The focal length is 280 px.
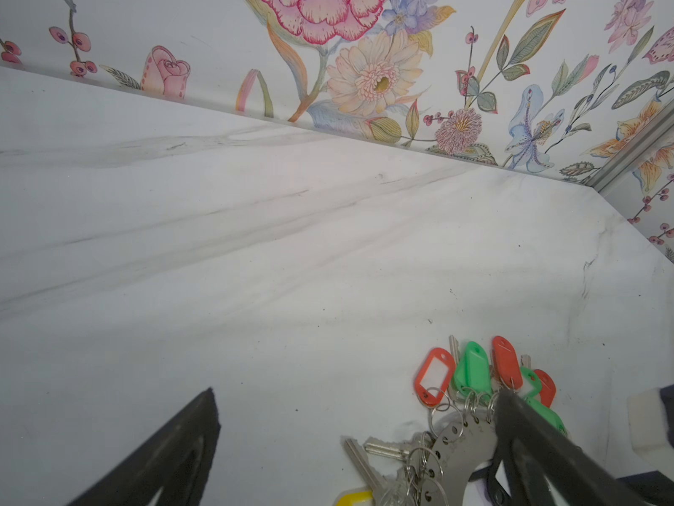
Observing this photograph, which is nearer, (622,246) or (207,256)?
(207,256)

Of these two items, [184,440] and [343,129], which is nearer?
[184,440]

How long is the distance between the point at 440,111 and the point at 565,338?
36.0 centimetres

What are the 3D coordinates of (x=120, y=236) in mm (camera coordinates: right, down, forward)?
(-159, -12, 221)

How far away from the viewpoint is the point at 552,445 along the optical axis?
6.7 cm

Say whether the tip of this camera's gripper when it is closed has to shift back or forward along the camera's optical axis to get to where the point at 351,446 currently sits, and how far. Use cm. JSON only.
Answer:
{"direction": "forward", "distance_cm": 8.2}

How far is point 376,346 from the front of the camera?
0.736ft

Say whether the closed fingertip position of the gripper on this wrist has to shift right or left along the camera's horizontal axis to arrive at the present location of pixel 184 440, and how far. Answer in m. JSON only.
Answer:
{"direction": "left", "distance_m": 0.047}

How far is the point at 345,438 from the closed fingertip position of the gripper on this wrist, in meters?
0.104

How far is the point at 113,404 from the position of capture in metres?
0.162

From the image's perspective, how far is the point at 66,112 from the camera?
0.927 feet

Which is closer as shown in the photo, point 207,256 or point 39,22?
point 207,256

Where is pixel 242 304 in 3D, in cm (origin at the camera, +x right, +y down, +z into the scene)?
(-6.8, 3.5, 21.5)

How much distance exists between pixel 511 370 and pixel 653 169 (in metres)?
0.711

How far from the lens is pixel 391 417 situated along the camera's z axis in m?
0.195

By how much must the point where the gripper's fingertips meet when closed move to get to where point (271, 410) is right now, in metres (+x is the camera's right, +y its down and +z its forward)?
(-0.045, 0.041, 0.084)

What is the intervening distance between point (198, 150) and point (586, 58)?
0.608m

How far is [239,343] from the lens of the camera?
198 millimetres

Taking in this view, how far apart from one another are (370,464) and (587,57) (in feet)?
2.084

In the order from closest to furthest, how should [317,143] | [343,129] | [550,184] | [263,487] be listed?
1. [263,487]
2. [317,143]
3. [343,129]
4. [550,184]

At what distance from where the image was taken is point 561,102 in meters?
0.490

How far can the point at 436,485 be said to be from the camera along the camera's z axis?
0.173m

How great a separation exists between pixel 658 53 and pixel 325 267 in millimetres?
700

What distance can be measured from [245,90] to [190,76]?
0.065m

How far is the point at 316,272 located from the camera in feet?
0.826

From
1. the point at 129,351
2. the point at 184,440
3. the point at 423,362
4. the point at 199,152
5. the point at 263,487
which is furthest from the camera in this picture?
the point at 199,152

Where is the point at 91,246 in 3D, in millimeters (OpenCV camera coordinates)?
(-170, -5, 211)
